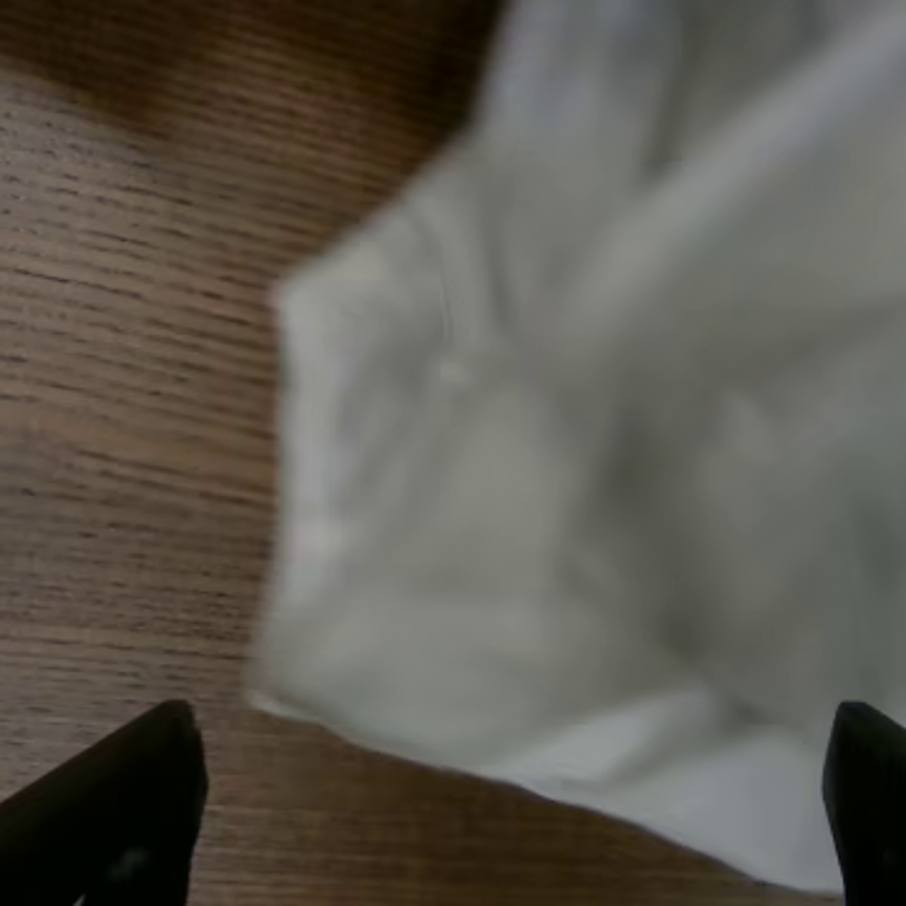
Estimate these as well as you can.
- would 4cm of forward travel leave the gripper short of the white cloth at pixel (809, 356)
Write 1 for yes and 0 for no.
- 1
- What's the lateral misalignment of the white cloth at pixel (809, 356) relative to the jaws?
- 5.3cm to the right
